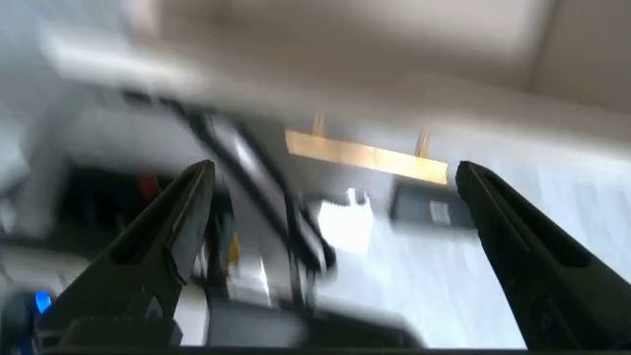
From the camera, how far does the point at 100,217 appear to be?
1.778ft

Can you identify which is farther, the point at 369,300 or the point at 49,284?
the point at 369,300

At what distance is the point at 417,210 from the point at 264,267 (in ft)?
1.303

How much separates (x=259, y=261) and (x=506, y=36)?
1.554 feet

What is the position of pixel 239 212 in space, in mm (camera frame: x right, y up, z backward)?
(-123, -61, -524)

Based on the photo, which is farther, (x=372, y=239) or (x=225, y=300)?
(x=372, y=239)

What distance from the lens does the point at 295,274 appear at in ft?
1.914

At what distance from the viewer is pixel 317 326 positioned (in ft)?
1.046

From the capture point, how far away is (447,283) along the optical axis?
856 millimetres

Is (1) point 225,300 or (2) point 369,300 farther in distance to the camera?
(2) point 369,300

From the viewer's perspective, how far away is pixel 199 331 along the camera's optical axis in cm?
30.4

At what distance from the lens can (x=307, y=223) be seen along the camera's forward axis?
653 millimetres

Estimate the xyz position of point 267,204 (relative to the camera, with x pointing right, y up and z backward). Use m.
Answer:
(-0.077, -0.048, -0.530)

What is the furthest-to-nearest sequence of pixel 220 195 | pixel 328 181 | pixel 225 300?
pixel 328 181 → pixel 220 195 → pixel 225 300

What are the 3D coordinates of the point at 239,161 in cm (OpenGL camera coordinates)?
(-11.9, 2.2, -51.0)

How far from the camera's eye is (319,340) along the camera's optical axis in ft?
1.030

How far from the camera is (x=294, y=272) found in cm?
58.2

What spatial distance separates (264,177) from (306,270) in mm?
188

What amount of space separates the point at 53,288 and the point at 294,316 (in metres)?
0.245

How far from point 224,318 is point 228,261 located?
0.239 metres

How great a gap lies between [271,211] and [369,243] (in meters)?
0.368

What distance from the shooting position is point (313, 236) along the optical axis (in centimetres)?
63.3

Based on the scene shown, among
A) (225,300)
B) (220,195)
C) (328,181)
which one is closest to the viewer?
(225,300)
